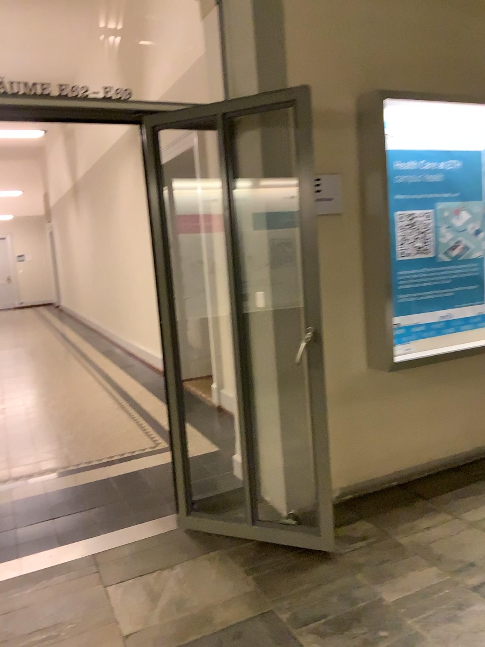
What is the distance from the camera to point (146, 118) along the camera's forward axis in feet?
8.78

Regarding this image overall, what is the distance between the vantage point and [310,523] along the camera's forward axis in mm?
2734

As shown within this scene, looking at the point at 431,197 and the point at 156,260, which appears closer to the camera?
the point at 156,260

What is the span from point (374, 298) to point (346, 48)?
134cm

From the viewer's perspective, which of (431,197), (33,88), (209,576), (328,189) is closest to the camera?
(209,576)

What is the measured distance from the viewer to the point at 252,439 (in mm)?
2680

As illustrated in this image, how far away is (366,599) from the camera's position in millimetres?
2188

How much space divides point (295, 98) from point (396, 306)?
136cm

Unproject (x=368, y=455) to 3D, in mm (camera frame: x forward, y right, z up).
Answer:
(3148, 746, -811)

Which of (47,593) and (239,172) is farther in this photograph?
(239,172)

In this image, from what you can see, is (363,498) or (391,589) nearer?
(391,589)

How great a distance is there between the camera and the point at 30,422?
4738 mm

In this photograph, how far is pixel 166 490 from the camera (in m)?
3.29

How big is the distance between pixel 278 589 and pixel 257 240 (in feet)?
5.39

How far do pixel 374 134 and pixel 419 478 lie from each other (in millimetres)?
2032

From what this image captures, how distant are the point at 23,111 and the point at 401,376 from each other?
2472mm

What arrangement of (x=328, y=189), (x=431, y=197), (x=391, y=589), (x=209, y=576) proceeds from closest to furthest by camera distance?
(x=391, y=589) → (x=209, y=576) → (x=328, y=189) → (x=431, y=197)

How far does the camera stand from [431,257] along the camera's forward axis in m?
3.16

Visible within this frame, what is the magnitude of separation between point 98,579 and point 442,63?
10.8 ft

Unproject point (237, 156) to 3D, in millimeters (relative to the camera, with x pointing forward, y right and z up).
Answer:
(2812, -21, 835)

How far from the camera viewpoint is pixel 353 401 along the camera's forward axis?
3.07 m

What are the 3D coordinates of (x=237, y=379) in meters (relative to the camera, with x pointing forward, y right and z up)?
(2.53, -0.02, -0.29)

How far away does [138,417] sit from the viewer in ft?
15.7
